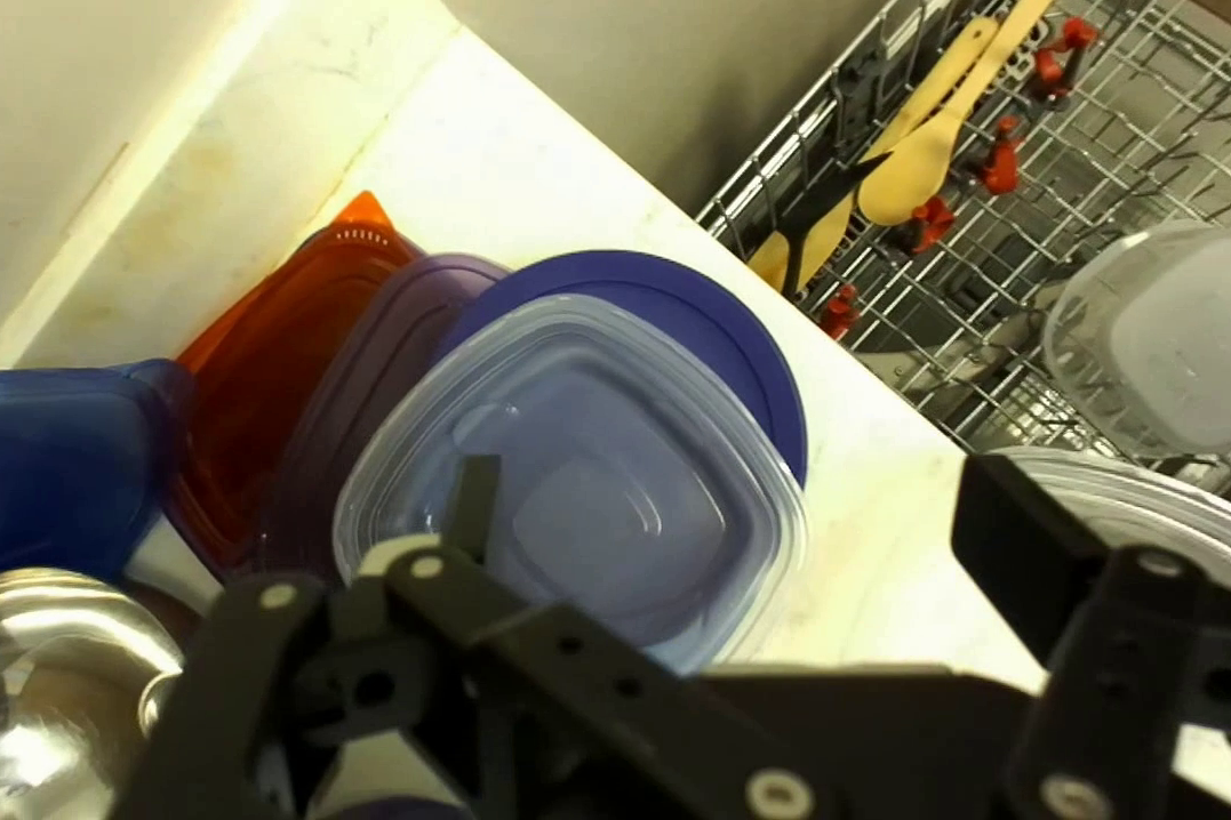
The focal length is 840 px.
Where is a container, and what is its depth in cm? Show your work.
Pixel: (649, 519)
Endpoints: (391, 415), (804, 531)
Apparent size = √((804 - 391)² + (531 - 415)²) = 429 px
True size ≈ 20.0 cm
Distance = focal length × true size / apparent size = 840 × 20.0 / 429 = 39.2 cm
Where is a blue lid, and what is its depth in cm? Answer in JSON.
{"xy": [640, 281], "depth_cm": 40.2}
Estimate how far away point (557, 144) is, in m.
0.451
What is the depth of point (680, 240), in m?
0.432
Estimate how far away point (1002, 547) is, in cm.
14.2
